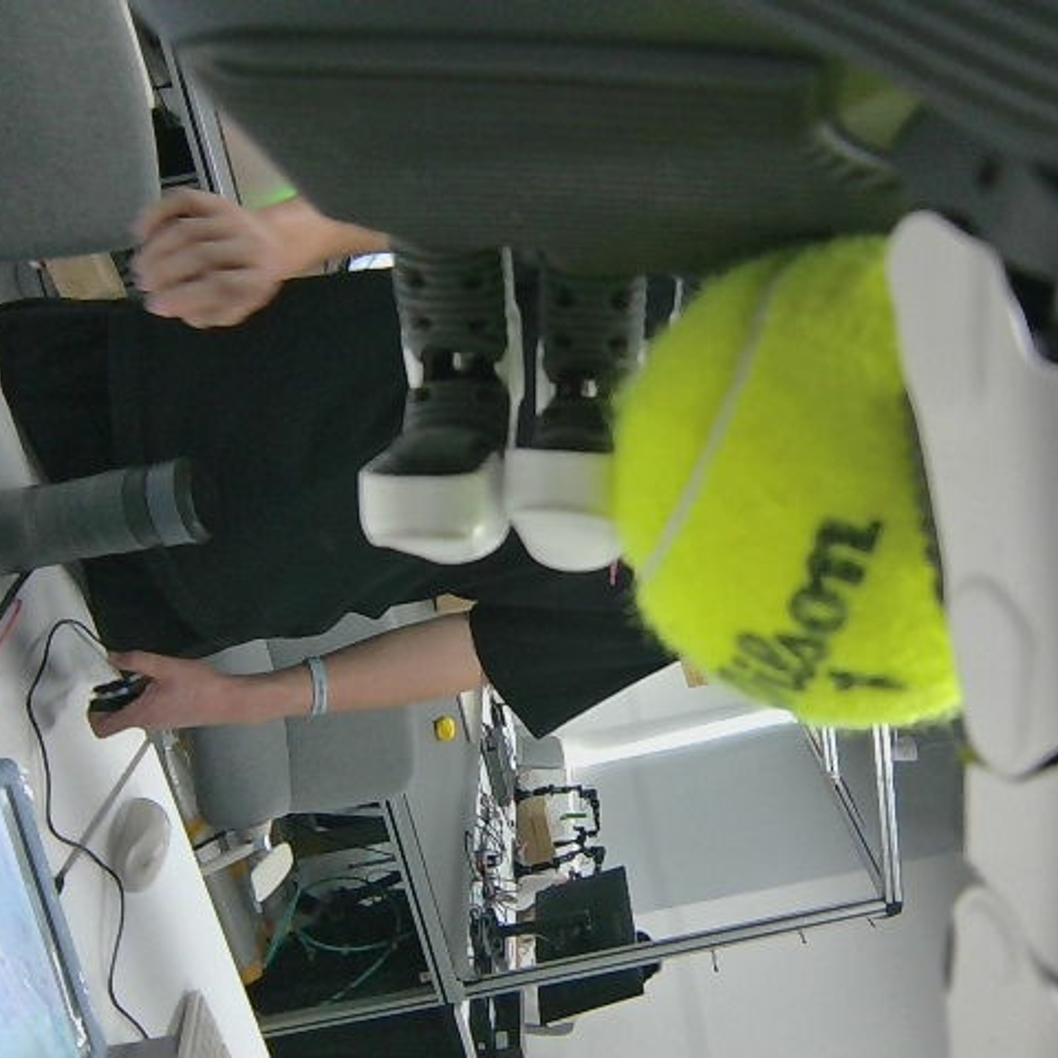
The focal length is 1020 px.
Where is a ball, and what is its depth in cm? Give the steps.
Position in the image: (770, 512)
Edge pixels: (732, 272), (805, 718)
Size in the image = √((805 − 732)² + (718 − 272)²) = 452 px
True size ≈ 4.5 cm
Depth = focal length × true size ÷ size in the image = 1020 × 4.5 ÷ 452 = 10.2 cm
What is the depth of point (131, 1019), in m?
0.948
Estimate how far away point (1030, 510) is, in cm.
6.9
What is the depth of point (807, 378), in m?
0.088
